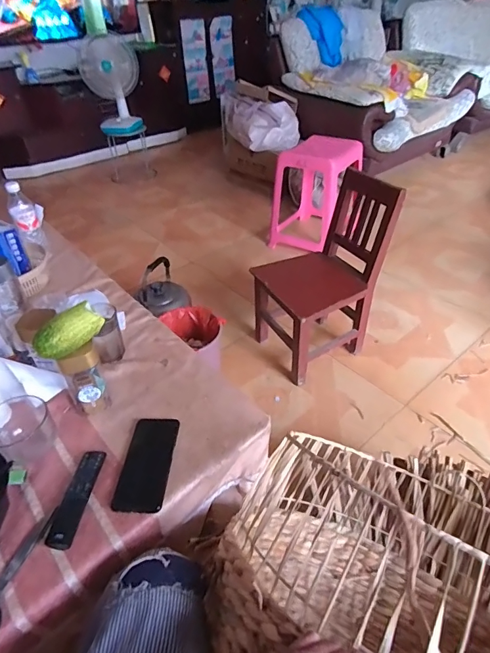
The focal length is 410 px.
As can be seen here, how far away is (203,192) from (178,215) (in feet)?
1.100

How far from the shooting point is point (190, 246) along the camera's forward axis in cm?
203.3

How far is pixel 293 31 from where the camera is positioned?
2.295 m

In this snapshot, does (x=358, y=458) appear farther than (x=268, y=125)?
No

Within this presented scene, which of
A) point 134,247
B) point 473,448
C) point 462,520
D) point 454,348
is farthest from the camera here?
point 134,247

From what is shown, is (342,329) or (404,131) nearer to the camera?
(342,329)

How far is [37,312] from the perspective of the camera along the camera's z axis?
2.391 feet

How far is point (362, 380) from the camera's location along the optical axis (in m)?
1.333

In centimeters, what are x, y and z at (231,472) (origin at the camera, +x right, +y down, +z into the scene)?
(-2.3, 25.2, 69.9)

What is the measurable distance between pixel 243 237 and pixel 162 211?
0.606m

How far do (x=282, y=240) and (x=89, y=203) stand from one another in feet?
3.950

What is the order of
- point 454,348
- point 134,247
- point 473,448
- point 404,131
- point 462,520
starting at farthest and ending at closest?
1. point 404,131
2. point 134,247
3. point 454,348
4. point 473,448
5. point 462,520

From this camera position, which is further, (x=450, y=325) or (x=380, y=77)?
(x=380, y=77)

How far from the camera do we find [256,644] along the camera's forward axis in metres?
0.415

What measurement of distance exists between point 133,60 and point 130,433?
2.517 m

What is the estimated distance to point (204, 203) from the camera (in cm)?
242.4

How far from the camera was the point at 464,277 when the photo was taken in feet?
5.405

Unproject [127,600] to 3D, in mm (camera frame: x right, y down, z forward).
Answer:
(-137, 317, 469)

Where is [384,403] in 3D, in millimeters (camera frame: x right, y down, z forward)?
(433, 237, 1257)

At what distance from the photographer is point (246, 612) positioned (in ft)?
1.449

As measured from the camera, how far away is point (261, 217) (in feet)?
7.331

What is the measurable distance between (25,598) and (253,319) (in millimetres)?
1131

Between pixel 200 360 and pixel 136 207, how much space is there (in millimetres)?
1848
